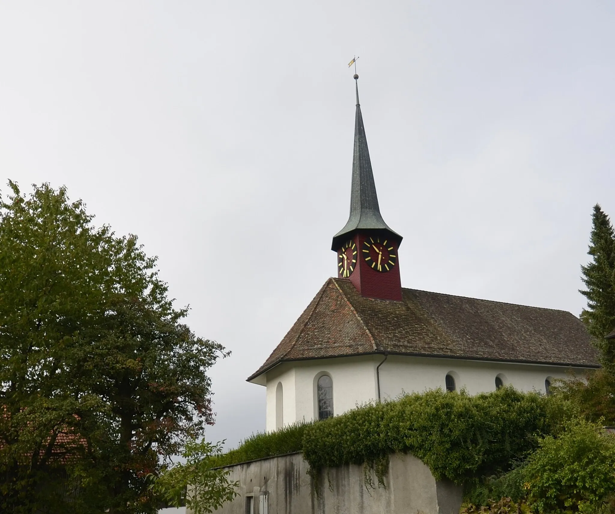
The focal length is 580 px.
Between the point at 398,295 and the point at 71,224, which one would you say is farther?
the point at 398,295

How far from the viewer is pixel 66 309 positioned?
15445 millimetres

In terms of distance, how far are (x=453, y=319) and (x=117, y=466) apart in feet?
55.8

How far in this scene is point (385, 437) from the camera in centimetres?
1459

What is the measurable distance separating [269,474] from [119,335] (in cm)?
666

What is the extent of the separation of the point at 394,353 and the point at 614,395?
794 cm

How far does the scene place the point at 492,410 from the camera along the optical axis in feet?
45.6

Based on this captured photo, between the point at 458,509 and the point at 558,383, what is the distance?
49.5ft

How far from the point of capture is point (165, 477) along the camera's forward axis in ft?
46.6

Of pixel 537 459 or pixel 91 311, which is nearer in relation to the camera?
pixel 537 459

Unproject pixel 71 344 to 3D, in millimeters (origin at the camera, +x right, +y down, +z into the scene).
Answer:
(-6569, 2449, 16172)

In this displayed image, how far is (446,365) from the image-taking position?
23.7m

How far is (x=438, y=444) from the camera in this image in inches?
530

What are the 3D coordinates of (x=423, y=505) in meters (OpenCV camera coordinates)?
(2.73, 5.82, 13.61)

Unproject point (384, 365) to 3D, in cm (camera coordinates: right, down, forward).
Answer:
(293, 415, 2212)

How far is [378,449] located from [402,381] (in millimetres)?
7732

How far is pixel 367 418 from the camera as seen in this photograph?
15.3 metres

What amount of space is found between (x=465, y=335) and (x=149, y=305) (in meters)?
14.1

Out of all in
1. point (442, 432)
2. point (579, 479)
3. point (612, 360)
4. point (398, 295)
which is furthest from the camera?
point (398, 295)

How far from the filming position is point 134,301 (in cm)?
1792

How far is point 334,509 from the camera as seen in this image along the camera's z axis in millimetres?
15820

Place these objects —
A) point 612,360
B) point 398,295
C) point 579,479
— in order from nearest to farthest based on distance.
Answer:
point 579,479, point 612,360, point 398,295

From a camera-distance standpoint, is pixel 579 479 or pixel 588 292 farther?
pixel 588 292
